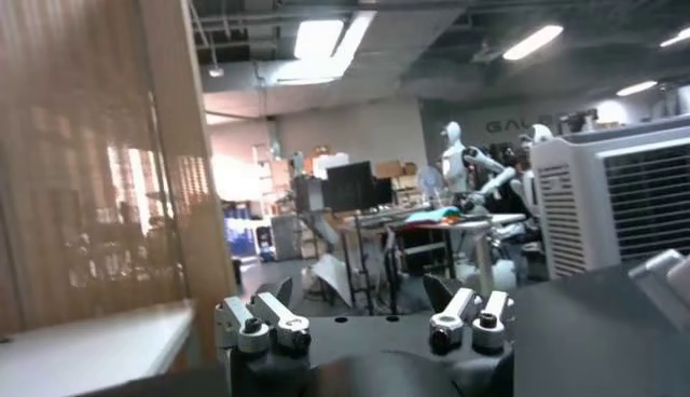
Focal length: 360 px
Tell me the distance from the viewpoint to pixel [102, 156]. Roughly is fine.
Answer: 49in
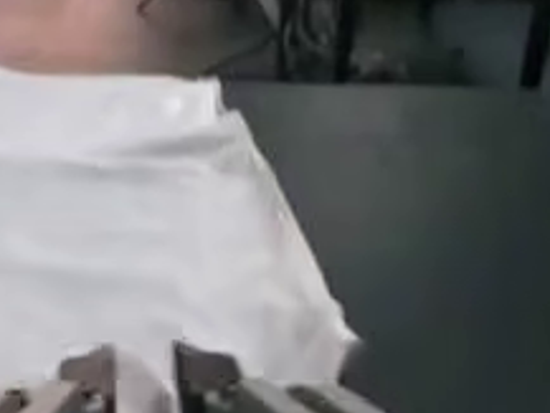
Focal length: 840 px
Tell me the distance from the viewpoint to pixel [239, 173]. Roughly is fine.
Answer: 15in
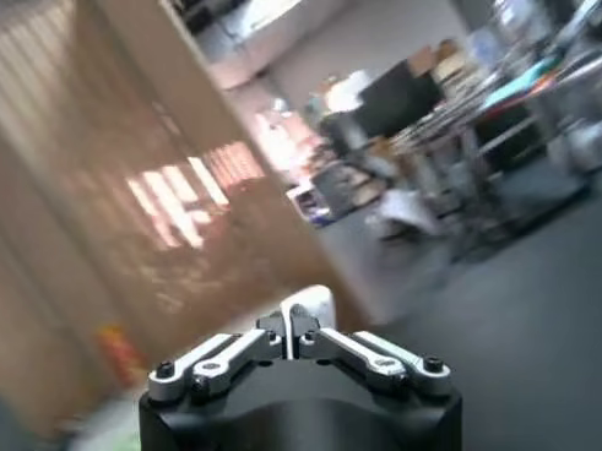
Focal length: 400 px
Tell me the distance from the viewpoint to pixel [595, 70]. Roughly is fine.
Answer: 58in
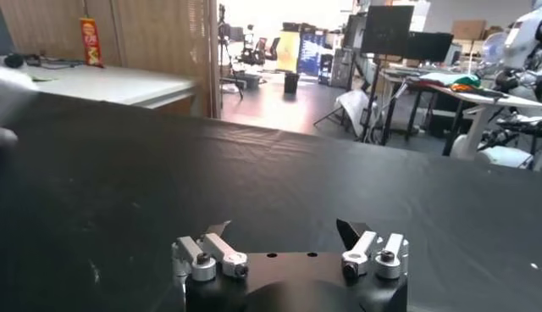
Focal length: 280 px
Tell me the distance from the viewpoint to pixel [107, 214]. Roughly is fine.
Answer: 13in
